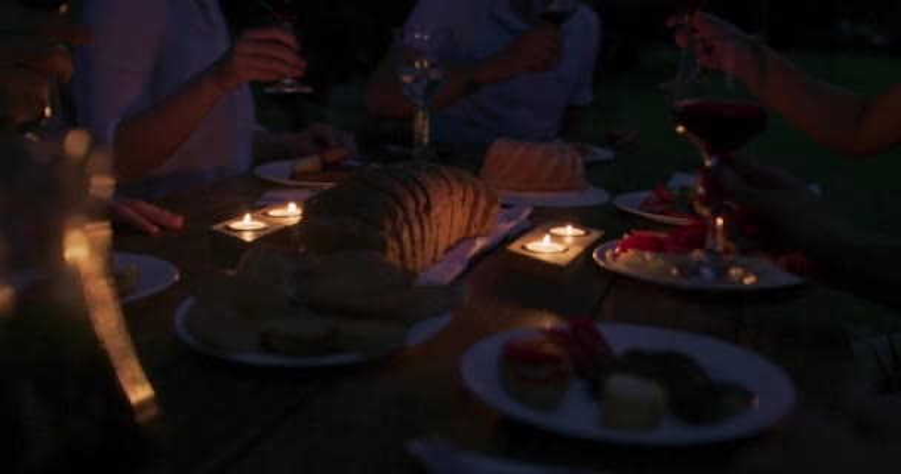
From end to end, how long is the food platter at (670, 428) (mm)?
260 mm
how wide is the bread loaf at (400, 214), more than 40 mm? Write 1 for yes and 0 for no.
1
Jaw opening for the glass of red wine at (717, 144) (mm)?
83 mm
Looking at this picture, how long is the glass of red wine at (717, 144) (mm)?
232 mm
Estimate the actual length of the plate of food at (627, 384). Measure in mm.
259 mm
